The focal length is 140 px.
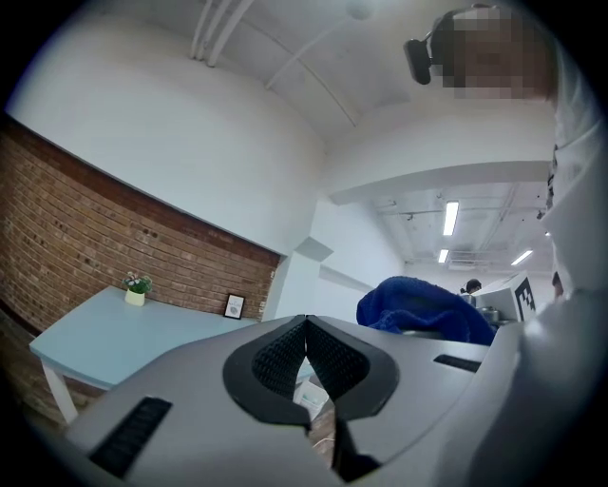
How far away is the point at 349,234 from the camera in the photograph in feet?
6.76

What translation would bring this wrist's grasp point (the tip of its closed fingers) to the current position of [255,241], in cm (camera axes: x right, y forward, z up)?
(-39.4, 101.7, 8.7)

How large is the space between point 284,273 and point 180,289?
0.86 metres

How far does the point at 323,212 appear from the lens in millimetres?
1368

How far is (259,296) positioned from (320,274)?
0.86 meters

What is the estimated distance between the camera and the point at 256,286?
1265 millimetres

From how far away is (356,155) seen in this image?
130.2cm

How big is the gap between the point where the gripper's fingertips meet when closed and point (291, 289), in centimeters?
124.0

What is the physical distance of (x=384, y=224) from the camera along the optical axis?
10.381ft

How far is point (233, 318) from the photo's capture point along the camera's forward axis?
3.426ft

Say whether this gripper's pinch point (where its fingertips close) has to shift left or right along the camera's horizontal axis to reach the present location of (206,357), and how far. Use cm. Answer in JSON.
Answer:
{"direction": "left", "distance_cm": 5.3}

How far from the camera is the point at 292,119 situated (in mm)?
1364

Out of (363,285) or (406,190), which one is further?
(363,285)

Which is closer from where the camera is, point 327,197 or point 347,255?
point 327,197

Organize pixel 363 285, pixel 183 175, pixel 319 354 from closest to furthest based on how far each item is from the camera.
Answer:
pixel 319 354, pixel 183 175, pixel 363 285

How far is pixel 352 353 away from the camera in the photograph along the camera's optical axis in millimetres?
61

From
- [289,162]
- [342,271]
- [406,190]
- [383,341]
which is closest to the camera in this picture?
[383,341]

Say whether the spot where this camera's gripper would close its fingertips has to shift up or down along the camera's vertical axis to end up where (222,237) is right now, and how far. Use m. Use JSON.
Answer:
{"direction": "up", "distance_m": 0.118}

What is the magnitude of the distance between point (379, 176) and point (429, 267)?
4984 mm

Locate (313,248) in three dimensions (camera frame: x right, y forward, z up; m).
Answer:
(0.107, 1.369, -0.034)

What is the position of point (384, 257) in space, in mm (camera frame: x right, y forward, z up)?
(1906, 3089, -283)

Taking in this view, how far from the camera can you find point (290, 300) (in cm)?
127.8

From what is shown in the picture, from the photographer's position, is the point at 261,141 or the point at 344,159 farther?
the point at 344,159

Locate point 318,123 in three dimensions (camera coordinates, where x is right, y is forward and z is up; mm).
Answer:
(206, 1522, 1581)

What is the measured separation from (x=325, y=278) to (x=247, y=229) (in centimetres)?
126.2

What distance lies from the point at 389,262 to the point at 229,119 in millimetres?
4060

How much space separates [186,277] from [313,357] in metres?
1.18
